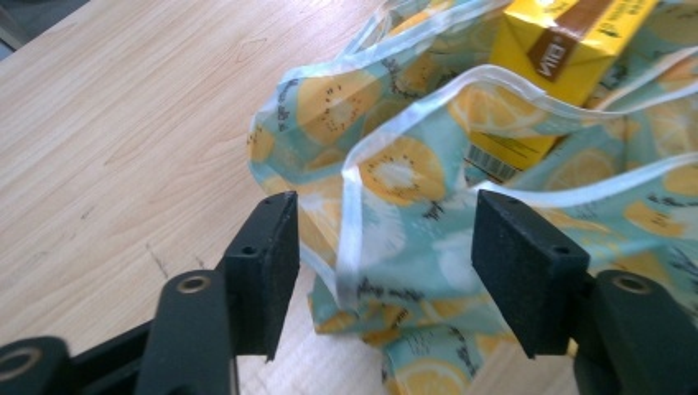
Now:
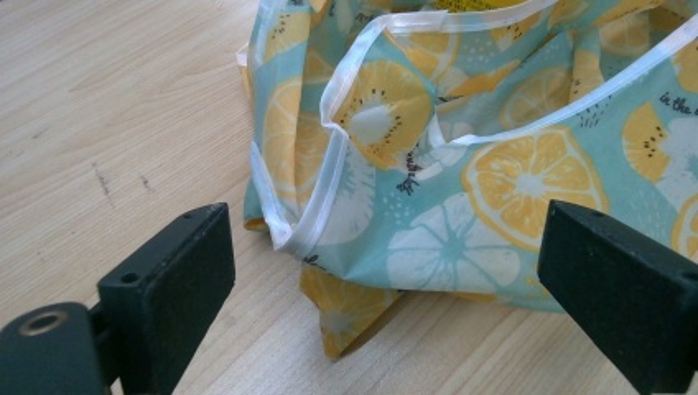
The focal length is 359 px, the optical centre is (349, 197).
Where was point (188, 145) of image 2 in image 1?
[235, 222]
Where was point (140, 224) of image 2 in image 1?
hidden
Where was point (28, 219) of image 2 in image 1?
[99, 306]
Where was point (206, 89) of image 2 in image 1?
[241, 159]
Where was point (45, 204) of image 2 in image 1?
[110, 290]
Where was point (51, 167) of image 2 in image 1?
[107, 249]
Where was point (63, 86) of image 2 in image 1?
[97, 158]
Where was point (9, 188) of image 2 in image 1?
[72, 274]
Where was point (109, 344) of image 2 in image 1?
on the gripper
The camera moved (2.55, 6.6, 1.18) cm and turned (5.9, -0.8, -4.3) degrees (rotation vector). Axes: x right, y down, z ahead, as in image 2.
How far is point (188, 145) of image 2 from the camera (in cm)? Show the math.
Match in image 1: (235, 222)
Lens distortion: small
With the camera's turn undone = (235, 222) rotated by (-5.9, 0.8, 4.3) degrees = (236, 251)
Parallax in y = 251 − 145 = 106 px
Pixels from centre = 251 − 197 = 54 px
Depth = (focal length × move down − pixels from centre × move ahead) / parallax = (359 × 6.6 − 54 × 1.18) / 106 = (2369.4 − 63.72) / 106 = 2305.68 / 106 = 21.8 cm
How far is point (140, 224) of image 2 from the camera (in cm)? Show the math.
Match in image 1: hidden, so can't triangulate
Depth by eye ≈ 19.2 cm
